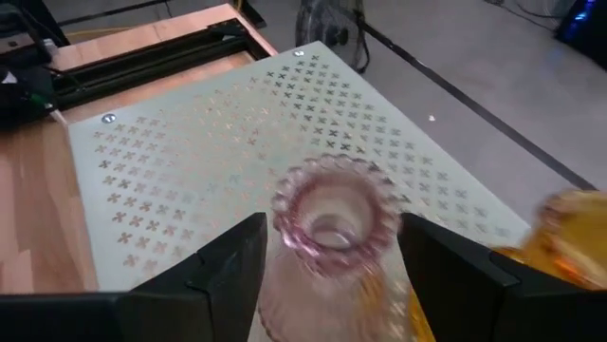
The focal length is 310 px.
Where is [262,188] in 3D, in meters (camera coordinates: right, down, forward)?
(-0.031, 0.011, 0.199)

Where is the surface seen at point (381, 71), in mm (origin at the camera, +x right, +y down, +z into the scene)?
(431, -599, 1838)

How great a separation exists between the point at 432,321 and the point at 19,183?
19.46 inches

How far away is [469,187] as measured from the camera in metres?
0.199

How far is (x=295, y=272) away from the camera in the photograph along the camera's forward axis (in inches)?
6.53

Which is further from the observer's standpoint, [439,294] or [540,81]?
[540,81]

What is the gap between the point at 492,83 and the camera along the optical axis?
1.783 m

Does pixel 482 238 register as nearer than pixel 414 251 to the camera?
No

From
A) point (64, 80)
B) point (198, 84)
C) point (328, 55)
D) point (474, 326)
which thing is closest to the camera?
point (474, 326)

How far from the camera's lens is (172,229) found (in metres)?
0.181

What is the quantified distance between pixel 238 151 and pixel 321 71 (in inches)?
4.38

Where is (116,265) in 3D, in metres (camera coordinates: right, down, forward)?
(-0.106, 0.051, 0.166)

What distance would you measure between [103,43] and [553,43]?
8.427 ft

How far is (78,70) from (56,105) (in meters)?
0.085

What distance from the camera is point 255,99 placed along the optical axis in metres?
0.254

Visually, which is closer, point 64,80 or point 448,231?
point 448,231

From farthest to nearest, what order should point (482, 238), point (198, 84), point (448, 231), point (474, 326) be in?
point (198, 84)
point (482, 238)
point (448, 231)
point (474, 326)

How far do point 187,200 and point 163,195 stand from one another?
0.054 ft

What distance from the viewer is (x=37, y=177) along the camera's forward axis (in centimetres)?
38.5

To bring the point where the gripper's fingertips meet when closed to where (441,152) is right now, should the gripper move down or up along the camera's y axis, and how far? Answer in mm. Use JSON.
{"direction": "up", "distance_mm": 32}

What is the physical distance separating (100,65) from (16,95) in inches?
4.76

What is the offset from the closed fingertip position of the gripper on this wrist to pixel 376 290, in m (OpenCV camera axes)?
(0.024, 0.043, 0.051)

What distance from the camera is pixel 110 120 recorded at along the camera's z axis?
0.775 ft

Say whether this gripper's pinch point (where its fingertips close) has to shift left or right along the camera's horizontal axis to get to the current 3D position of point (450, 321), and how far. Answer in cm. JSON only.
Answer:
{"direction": "right", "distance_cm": 2.4}

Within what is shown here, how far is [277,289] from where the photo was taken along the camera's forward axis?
16.0cm

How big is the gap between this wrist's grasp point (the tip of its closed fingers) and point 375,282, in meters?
0.071

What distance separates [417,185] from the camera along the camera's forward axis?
20.1 centimetres
